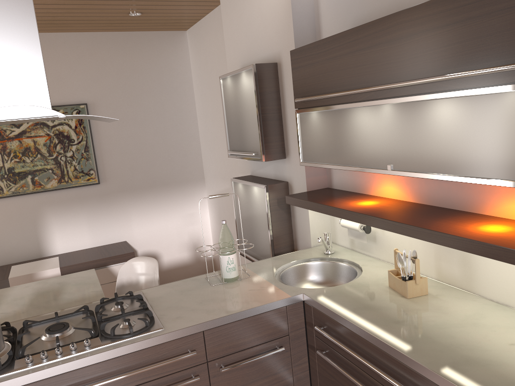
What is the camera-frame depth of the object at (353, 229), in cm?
246.4
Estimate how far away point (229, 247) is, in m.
2.257
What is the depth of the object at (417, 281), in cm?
196.6
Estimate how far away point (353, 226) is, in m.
2.430
